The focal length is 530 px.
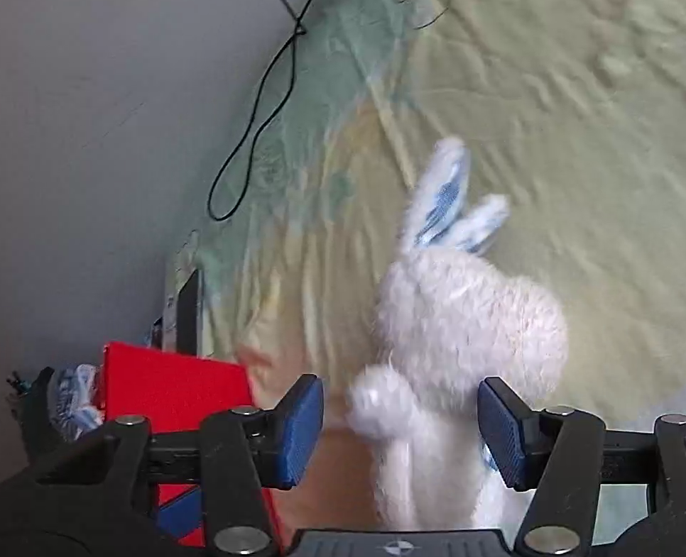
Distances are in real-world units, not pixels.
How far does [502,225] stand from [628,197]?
0.225 ft

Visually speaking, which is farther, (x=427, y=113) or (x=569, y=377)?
(x=427, y=113)

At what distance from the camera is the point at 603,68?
20.3cm

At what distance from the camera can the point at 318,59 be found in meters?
0.482

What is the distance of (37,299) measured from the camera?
2.961 ft

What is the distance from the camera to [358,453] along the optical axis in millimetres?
301

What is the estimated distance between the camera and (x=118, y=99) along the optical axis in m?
0.627

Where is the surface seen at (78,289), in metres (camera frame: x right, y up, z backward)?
(-0.496, -0.024, -0.903)

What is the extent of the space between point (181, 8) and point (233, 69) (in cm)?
10.9

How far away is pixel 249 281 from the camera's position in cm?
50.0

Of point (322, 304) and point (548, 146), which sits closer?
point (548, 146)

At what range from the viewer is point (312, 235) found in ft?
1.327

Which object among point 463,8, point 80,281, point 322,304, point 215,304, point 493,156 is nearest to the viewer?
point 493,156

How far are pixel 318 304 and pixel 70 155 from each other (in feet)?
1.700

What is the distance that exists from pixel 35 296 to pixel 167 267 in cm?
33.1

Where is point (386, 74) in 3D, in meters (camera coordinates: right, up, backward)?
(0.030, 0.149, -0.366)

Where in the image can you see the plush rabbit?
[454, 356]

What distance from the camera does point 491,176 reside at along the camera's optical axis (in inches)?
10.04
